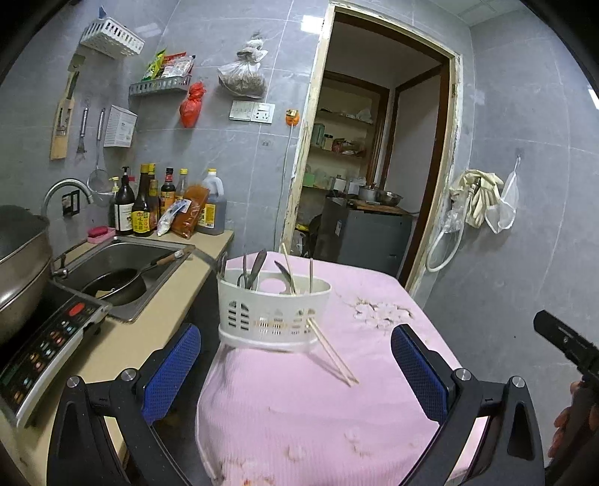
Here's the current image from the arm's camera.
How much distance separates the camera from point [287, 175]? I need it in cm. 88.7 centimetres
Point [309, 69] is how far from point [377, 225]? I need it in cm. 99.6 centimetres
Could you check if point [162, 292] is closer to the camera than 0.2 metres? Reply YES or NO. NO
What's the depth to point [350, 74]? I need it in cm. 164.8 centimetres
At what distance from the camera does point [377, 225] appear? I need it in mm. 1382 millimetres
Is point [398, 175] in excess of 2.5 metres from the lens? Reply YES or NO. NO
